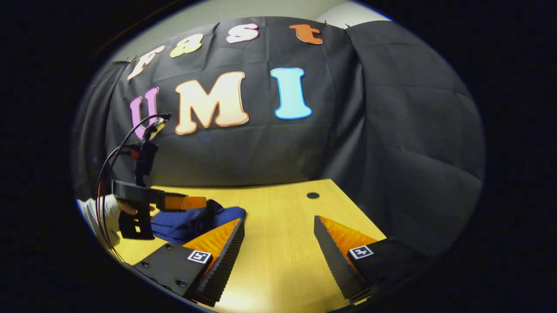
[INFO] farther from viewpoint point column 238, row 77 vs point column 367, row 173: point column 367, row 173
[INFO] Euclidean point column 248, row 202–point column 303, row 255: 0.36 meters
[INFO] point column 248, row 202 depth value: 0.56 meters
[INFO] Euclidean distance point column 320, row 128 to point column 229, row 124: 0.43 meters
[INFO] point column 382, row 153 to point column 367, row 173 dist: 0.19 meters
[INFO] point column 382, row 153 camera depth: 0.60 meters
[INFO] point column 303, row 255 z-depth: 0.27 meters
